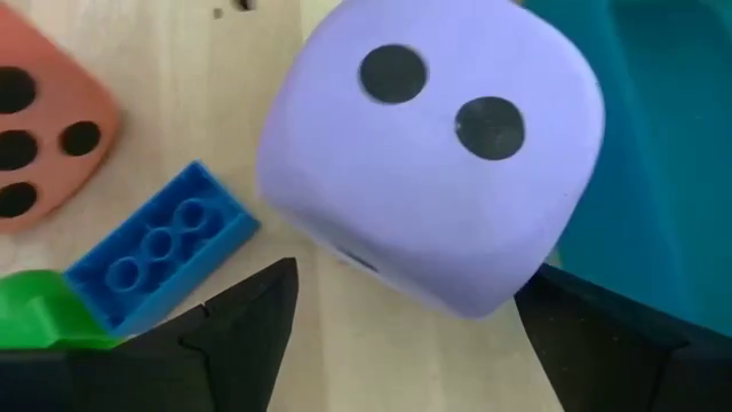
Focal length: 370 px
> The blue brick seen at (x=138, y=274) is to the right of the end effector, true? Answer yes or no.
No
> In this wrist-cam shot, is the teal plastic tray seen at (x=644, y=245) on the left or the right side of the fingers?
Right
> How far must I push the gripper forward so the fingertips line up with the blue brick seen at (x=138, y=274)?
2.2 centimeters
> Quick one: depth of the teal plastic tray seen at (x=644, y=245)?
10.7 centimeters
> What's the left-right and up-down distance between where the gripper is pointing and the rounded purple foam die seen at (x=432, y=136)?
0.4 centimeters right and 4.2 centimeters up
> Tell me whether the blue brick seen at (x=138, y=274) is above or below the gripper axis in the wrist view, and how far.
1.5 centimeters down
